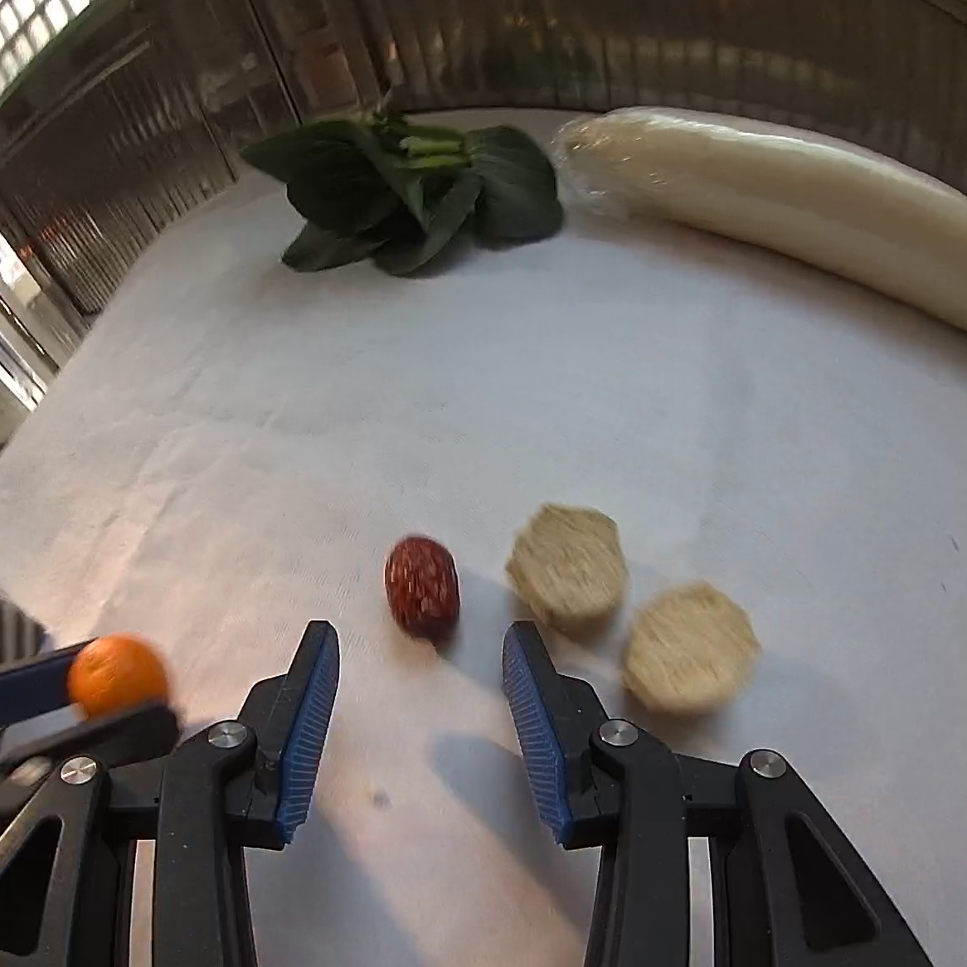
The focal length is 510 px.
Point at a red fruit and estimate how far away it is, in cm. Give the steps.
Pixel: (419, 568)
Opposite edges: (415, 536), (428, 637)
Size in the image = sqrt((428 - 415)**2 + (637 - 536)**2) = 102 px
Physical size ~ 2.8 cm
Depth = focal length * physical size / size in the image = 510 * 2.8 / 102 = 14.0 cm
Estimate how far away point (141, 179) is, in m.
0.530
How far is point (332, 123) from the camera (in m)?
0.205
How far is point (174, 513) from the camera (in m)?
0.189
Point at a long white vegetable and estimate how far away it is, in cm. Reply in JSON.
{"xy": [788, 212], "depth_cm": 15.2}
